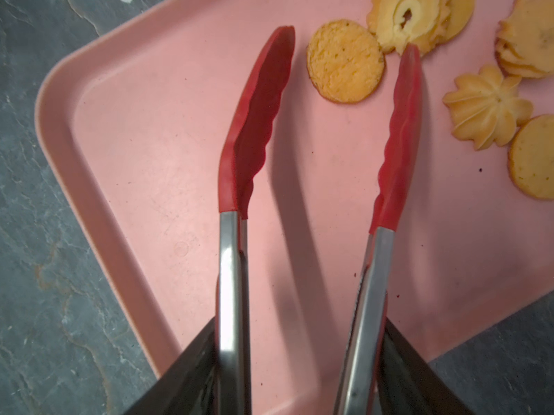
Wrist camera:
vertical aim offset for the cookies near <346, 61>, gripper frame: Up: 95 mm
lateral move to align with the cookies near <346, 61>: Right: 24 mm
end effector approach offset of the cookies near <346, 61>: 81 mm
